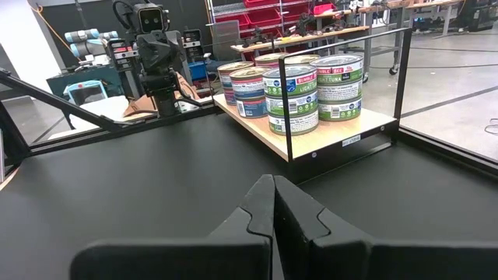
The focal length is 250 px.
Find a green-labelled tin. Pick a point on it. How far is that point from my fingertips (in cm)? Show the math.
Where the fingertips would meet: at (274, 184), depth ≈ 10.9 cm
Green-labelled tin: at (334, 112), depth ≈ 40.9 cm
Ahead = object depth - fingertip depth = 40.9 - 10.9 = 30.0 cm
Right of the fingertips ≈ 12.7 cm
Down from the fingertips ≈ -6.6 cm
Distance = sqrt(ahead^2 + right^2 + down^2) = sqrt(30.0^2 + 12.7^2 + (-6.6)^2) = 33.2 cm
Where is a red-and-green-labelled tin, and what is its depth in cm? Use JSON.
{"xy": [339, 67], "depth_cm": 38.2}
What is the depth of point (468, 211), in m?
0.272
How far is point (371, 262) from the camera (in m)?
0.036
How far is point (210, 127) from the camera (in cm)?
61.0
